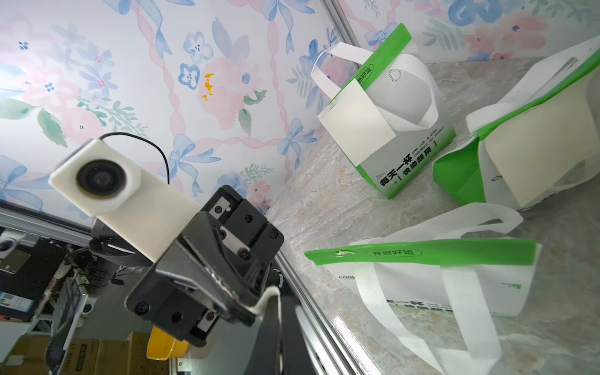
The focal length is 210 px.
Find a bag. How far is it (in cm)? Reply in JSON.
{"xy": [384, 119], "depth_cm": 39.0}
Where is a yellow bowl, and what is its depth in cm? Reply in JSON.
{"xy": [157, 350], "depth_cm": 81.0}
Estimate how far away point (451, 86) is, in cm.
55.0
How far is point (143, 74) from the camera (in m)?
0.541
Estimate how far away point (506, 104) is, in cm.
24.0
